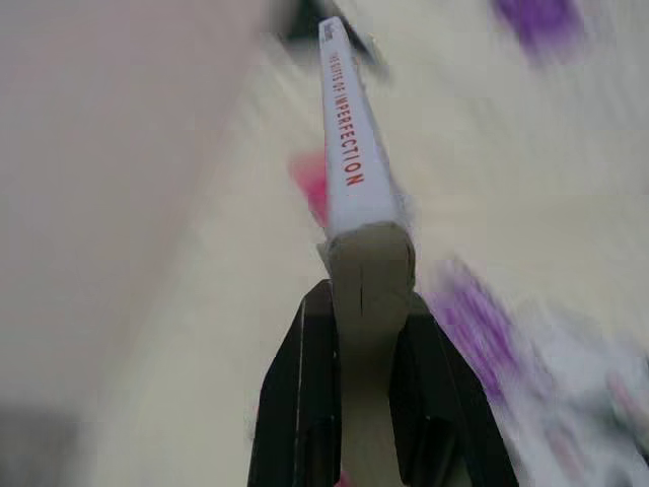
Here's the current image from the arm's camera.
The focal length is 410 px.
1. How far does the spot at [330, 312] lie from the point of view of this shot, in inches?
about 3.2 inches
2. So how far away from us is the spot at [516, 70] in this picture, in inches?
about 14.2 inches
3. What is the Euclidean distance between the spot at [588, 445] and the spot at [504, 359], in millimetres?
about 52 millimetres
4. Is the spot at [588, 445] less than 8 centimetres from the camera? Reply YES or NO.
NO
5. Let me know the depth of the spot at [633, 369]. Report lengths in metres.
about 0.227 metres
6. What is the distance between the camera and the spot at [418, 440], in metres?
about 0.067 metres
